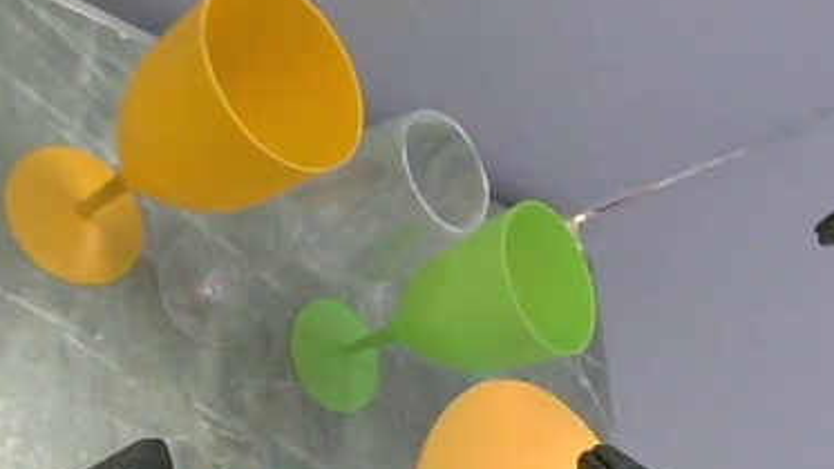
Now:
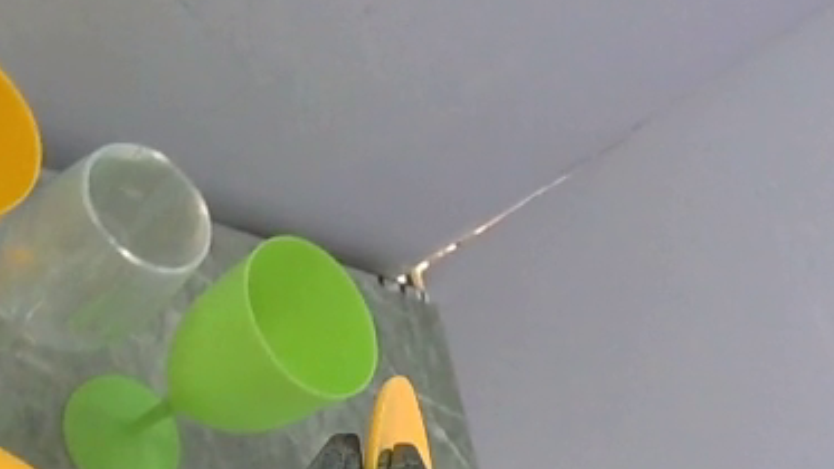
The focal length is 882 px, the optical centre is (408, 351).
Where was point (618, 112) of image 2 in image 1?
[811, 98]
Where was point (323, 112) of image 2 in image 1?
[537, 70]
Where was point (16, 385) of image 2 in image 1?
[256, 299]
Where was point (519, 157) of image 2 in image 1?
[704, 129]
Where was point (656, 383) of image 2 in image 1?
[806, 364]
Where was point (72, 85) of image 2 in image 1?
hidden
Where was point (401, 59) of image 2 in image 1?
[624, 29]
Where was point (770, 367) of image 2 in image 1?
out of view
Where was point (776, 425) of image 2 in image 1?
out of view
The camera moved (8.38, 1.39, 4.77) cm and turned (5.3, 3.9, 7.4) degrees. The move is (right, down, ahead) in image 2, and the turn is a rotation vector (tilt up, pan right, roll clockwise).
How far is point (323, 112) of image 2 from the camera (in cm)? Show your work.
In image 1: (537, 70)
Lens distortion: small
With the camera's turn undone = (537, 70) rotated by (-5.3, -3.9, -7.4) degrees = (443, 149)
Shift in x = 443 − 323 = 120 px
Pixels from centre = 443 − 408 = 35 px
Depth = (focal length × move right − pixels from centre × move ahead) / shift = (882 × 8.38 − 35 × 4.77) / 120 = (7391.16 − 166.95) / 120 = 7224.21 / 120 = 60.2 cm
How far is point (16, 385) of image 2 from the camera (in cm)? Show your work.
In image 1: (256, 299)
Lens distortion: small
With the camera's turn undone = (256, 299) rotated by (-5.3, -3.9, -7.4) degrees = (193, 405)
Shift in x = 193 − 16 = 177 px
Pixels from centre = 193 − 408 = -215 px
Depth = (focal length × move right − pixels from centre × move ahead) / shift = (882 × 8.38 − (-215) × 4.77) / 177 = (7391.16 − (-1025.55)) / 177 = 8416.71 / 177 = 47.6 cm
